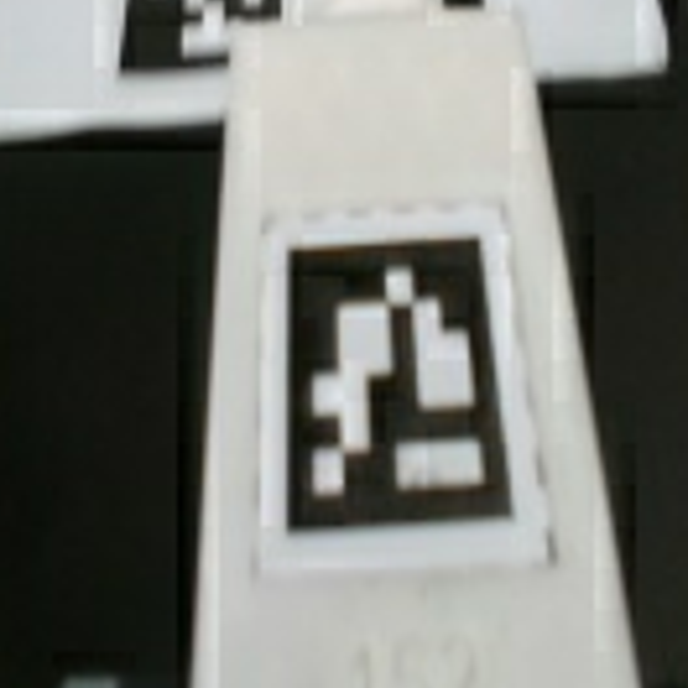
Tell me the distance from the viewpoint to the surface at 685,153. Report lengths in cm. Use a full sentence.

In this image, the depth of the surface at 685,153 is roughly 22.0 cm.

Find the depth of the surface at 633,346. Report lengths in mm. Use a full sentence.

The camera sees the surface at 633,346 at a depth of 198 mm.

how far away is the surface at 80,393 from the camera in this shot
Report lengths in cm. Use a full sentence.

The surface at 80,393 lies at roughly 20.3 cm from the camera.

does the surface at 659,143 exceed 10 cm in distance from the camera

yes

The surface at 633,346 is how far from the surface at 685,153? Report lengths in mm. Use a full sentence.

From the surface at 685,153 to the surface at 633,346 it is 43 mm.

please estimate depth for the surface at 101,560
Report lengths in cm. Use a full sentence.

Looking through the camera, the surface at 101,560 is about 18.6 cm away.

